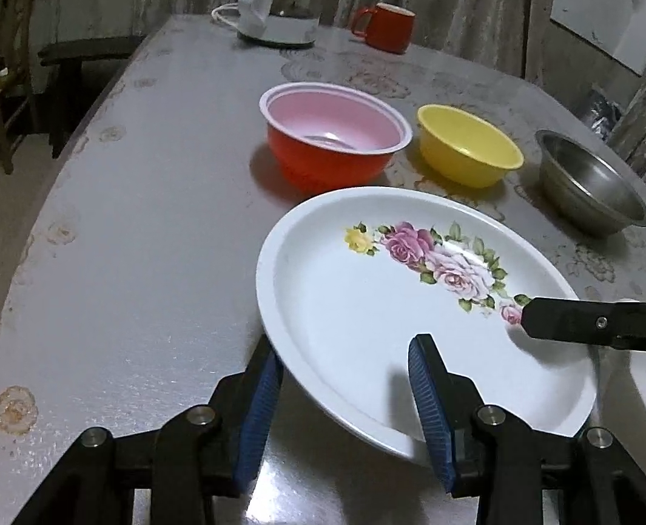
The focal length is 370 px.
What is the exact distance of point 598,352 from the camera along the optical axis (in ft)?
0.42

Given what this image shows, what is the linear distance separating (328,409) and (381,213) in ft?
0.40

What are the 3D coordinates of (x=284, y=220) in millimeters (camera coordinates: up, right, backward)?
(18, -17, -161)

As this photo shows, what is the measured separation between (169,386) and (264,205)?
5.71 inches

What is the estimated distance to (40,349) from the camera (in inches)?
5.95

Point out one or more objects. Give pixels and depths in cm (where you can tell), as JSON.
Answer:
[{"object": "steel bowl", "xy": [588, 191]}, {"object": "red mug", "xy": [388, 27], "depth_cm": 60.0}, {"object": "yellow bowl", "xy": [470, 145]}]

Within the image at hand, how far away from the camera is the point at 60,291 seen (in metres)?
0.18

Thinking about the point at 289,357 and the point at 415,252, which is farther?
the point at 415,252

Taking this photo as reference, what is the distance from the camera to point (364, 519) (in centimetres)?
13.7

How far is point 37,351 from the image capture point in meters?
0.15

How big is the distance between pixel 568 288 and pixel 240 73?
0.43m

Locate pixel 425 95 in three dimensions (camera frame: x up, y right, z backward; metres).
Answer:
(0.251, 0.152, -0.504)

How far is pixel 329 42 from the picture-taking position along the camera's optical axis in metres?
0.60

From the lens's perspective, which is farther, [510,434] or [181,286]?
[181,286]

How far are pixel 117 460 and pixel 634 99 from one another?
9.690 ft

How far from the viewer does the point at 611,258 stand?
0.33 m

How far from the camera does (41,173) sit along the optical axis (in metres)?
1.37

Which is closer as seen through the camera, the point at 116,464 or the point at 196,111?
the point at 116,464
